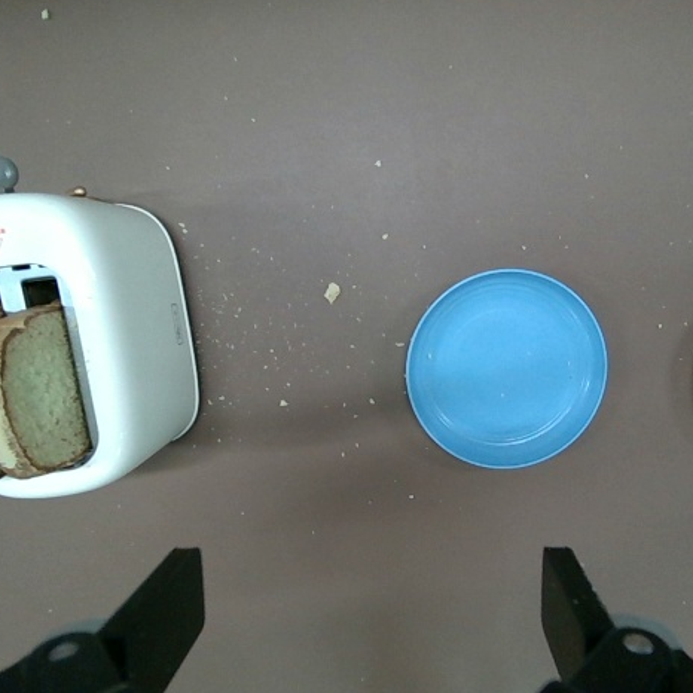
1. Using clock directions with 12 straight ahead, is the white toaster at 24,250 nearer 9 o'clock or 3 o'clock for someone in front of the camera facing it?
3 o'clock
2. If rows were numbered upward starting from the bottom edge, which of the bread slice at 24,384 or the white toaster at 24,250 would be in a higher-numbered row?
the white toaster
